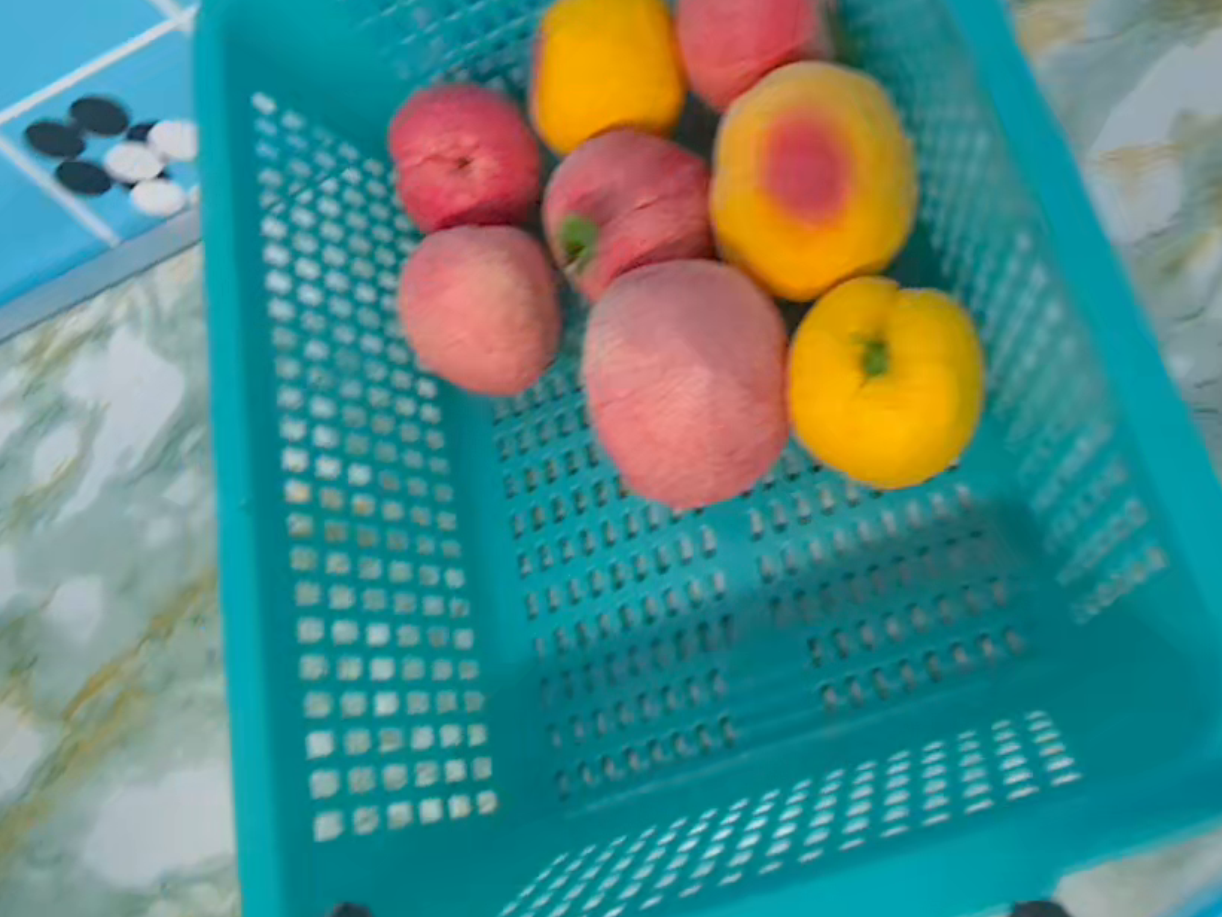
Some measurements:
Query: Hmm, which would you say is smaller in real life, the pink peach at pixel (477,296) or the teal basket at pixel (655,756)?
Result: the pink peach
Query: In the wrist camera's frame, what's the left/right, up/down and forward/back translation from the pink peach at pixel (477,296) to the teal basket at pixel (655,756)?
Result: right 6.4 centimeters / down 15.0 centimeters / back 1.3 centimeters
